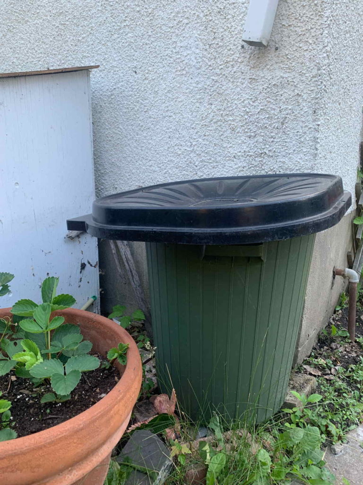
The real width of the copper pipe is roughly 26mm.
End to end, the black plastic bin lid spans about 594mm.
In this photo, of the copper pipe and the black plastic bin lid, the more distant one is the copper pipe.
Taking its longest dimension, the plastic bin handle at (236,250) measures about 139mm.
